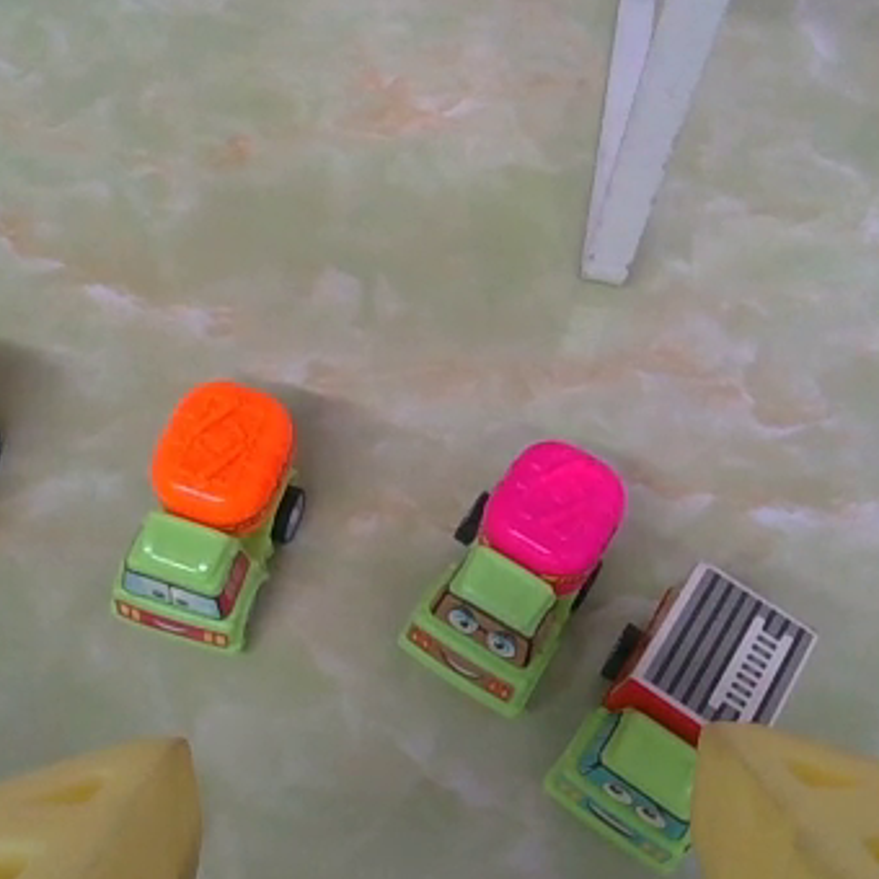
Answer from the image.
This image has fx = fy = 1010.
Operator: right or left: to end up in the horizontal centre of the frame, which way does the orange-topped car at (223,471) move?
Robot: right
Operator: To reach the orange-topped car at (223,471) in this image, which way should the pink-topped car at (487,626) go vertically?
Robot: up
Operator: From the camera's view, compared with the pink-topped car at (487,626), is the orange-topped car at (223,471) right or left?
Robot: left
